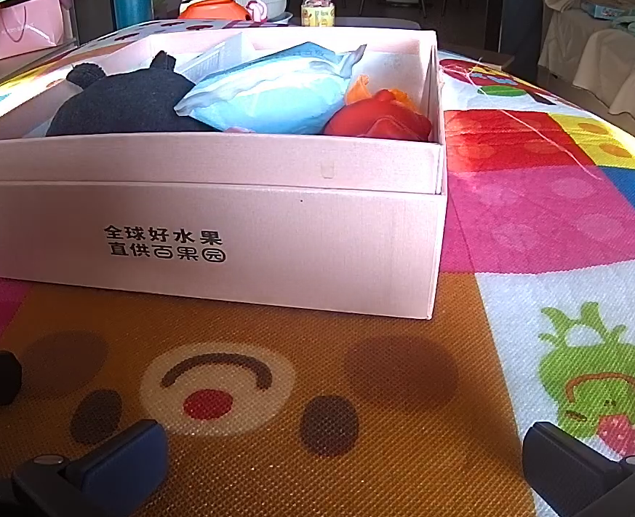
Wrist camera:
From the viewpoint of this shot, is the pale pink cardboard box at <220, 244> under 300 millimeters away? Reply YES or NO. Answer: YES
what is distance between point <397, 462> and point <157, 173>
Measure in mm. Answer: 122 millimeters
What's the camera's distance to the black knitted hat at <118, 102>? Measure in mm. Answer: 234 millimeters
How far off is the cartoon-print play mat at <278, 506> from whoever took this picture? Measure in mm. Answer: 134 millimeters
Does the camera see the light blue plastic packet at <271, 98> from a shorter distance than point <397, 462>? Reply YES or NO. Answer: NO
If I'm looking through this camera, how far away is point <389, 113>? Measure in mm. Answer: 242 millimeters
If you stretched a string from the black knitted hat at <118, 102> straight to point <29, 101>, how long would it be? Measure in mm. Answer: 50 millimeters
